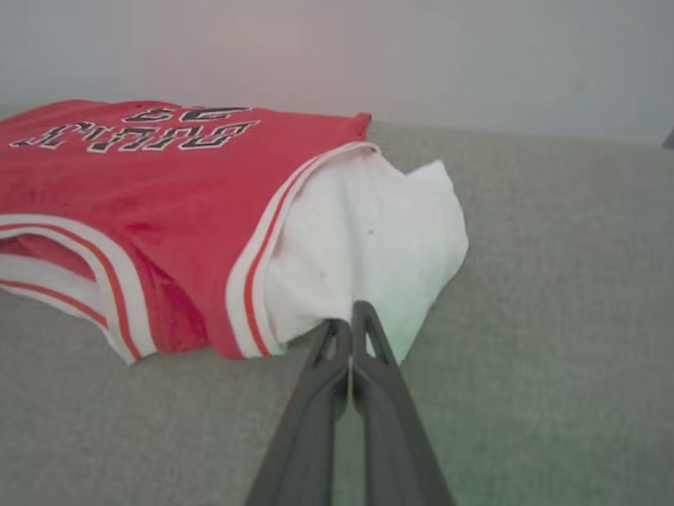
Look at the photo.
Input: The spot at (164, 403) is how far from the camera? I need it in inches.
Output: 6.8 inches
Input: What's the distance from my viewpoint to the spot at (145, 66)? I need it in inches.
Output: 16.5 inches
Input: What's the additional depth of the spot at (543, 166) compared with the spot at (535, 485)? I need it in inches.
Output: 4.4 inches
